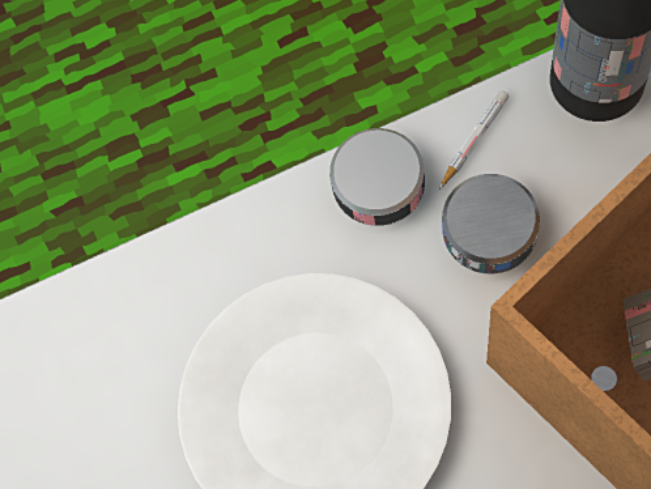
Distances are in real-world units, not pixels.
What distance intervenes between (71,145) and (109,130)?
63 mm

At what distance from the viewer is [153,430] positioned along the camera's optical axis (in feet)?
3.598

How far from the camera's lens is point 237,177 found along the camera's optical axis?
6.195 ft

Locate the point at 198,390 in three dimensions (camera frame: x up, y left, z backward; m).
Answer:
(-0.126, 0.110, -1.088)

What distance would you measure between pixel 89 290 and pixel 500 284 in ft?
1.220

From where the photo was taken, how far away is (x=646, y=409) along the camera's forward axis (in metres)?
1.057

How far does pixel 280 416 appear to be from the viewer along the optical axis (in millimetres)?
1085

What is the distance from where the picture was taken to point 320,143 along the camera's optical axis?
189.4 cm

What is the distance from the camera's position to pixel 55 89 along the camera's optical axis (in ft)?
6.464

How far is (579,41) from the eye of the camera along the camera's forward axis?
3.393 feet

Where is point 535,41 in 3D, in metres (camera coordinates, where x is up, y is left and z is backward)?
(0.311, -0.321, -1.915)

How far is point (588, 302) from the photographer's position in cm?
109.3

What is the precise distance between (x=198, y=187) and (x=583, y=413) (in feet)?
3.424

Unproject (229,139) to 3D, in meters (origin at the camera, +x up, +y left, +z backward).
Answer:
(0.160, 0.147, -1.911)

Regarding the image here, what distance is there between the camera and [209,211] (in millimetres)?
1161
